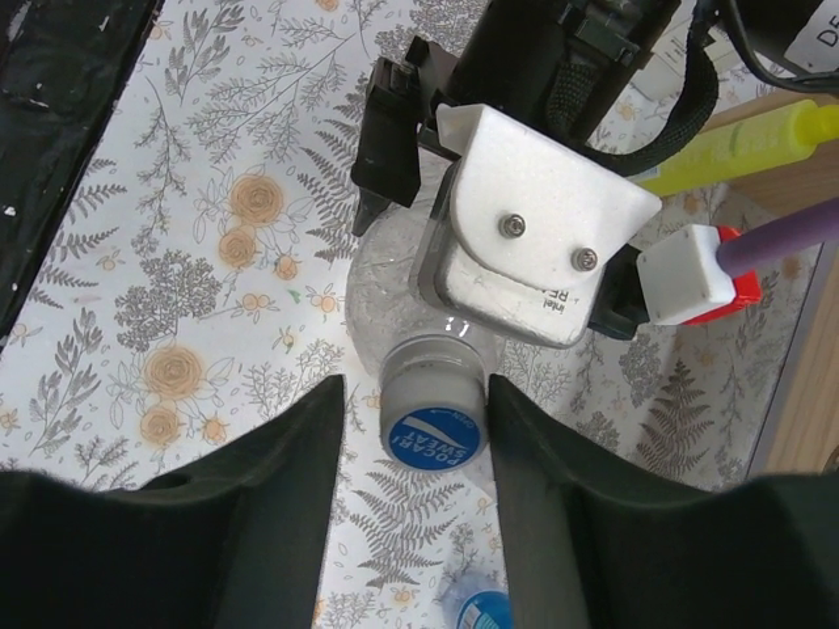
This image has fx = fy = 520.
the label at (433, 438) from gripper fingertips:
21mm.
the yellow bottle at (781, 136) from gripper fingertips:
358mm.
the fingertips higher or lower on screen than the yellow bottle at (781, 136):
Lower.
